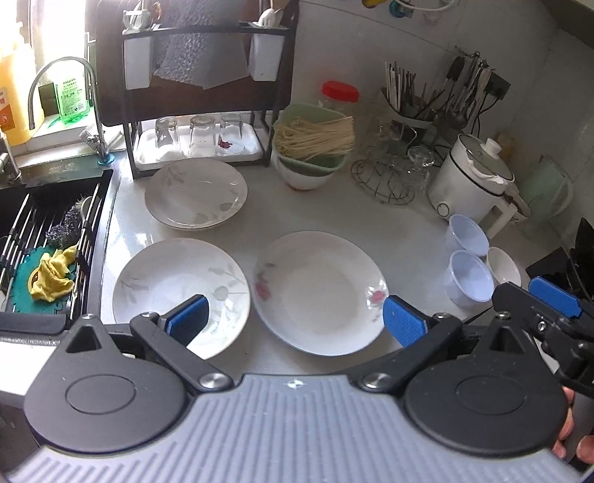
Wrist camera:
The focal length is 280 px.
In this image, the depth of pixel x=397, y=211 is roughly 604 mm.
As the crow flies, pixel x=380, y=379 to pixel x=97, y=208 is 561 mm.
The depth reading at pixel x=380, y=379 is 61 mm.
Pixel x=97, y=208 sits 440 mm from the camera.
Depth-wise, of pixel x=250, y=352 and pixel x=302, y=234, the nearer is pixel x=250, y=352.
